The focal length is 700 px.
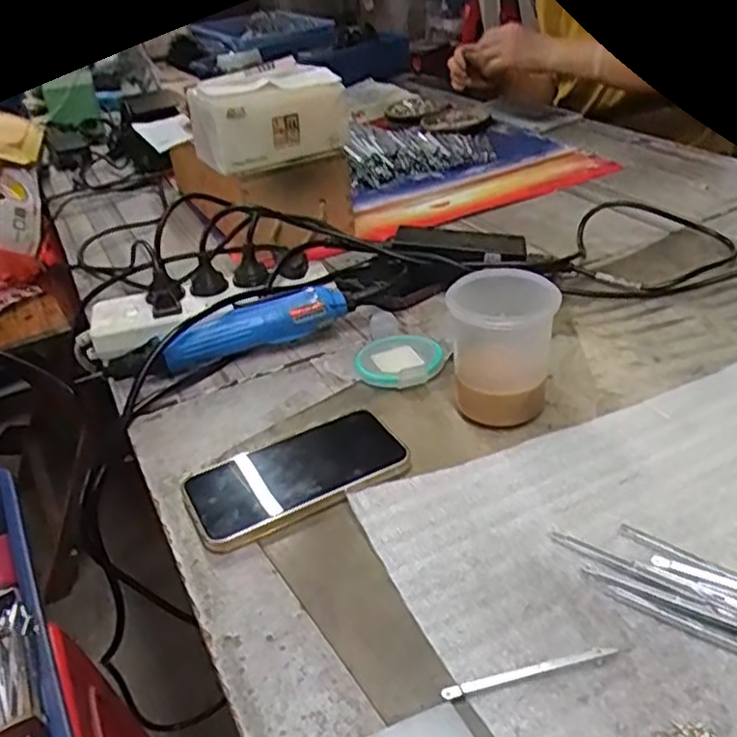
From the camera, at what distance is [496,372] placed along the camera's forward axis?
49.3 cm

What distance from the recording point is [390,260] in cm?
64.4

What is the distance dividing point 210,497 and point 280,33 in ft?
4.269

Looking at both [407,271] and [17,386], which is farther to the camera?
[17,386]

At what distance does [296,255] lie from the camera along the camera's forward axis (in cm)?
64.8

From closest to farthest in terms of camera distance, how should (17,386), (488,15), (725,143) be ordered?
(725,143), (17,386), (488,15)

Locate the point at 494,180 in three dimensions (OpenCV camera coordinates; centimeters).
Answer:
(15.9, -23.7, 89.1)

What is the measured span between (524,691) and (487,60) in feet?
2.949

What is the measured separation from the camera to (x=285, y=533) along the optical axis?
444mm

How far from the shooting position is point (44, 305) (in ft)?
3.011

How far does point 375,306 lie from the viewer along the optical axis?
642mm

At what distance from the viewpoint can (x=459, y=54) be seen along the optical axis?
112.2 cm

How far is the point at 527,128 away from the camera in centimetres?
99.9

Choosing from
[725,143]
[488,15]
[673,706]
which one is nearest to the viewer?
[673,706]

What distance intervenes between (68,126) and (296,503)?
76.7 cm

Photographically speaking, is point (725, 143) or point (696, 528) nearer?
point (696, 528)

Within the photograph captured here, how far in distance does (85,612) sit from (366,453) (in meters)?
0.948

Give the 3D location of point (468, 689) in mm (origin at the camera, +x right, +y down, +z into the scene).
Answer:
(49, 157, 345)

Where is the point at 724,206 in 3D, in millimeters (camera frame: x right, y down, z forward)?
(381, -173, 753)

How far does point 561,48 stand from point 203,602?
871 mm

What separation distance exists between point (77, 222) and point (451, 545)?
2.189 ft

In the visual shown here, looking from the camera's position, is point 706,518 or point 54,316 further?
point 54,316

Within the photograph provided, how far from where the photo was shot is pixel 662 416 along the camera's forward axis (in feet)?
1.635
